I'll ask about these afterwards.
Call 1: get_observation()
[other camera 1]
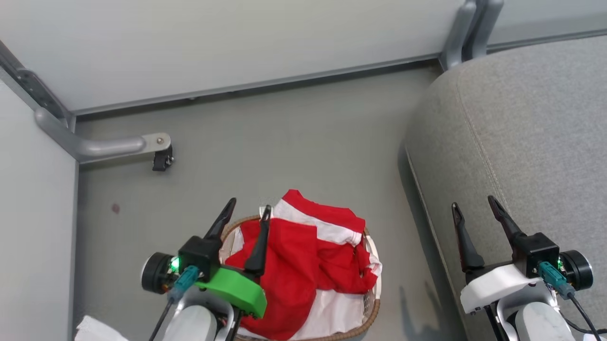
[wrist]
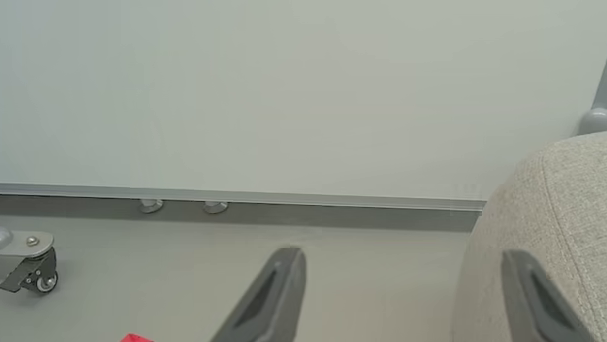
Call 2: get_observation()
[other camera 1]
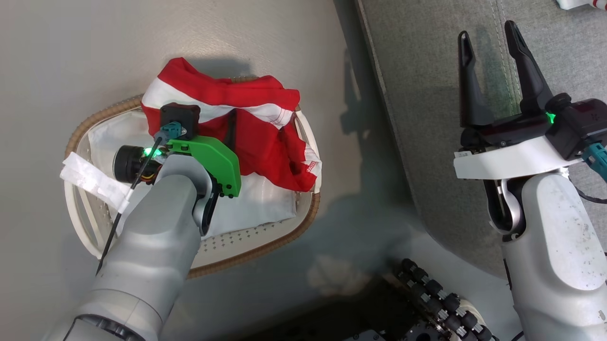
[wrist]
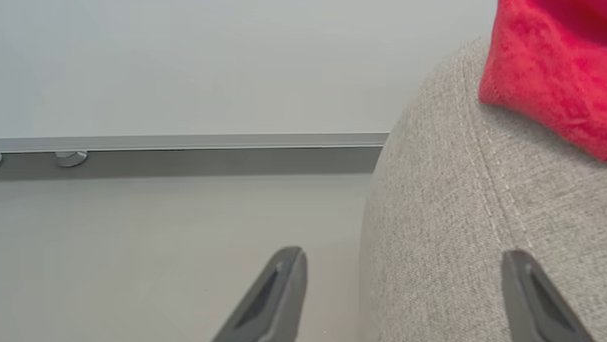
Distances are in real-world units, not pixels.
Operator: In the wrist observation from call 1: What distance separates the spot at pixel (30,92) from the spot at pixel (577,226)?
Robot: ~71.2 cm
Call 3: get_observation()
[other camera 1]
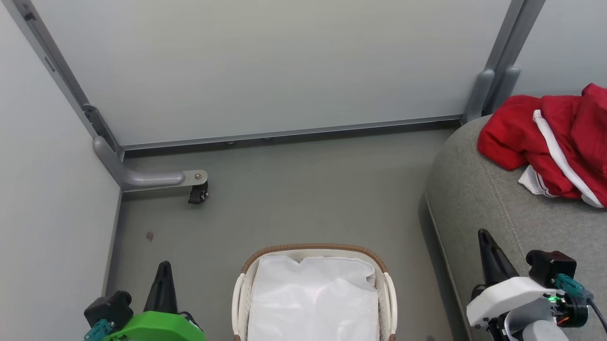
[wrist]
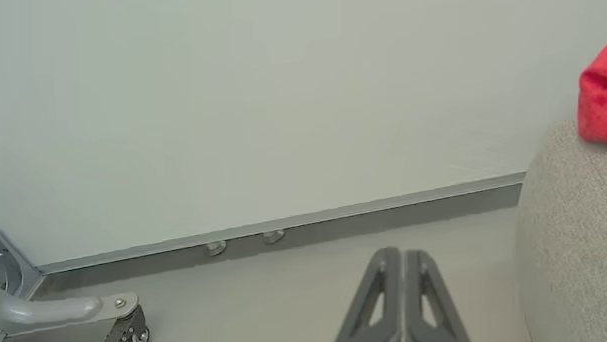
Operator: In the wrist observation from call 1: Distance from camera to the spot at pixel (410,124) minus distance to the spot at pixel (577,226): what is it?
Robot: ~38.7 cm
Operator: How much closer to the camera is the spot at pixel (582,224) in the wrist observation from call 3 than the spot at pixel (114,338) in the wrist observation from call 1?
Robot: 37.6 cm
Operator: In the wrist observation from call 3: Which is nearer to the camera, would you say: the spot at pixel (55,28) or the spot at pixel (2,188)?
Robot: the spot at pixel (55,28)
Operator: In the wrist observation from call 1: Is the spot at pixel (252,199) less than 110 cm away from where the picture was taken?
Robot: yes
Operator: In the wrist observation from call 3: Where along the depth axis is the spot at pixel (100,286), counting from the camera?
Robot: ~94.2 cm
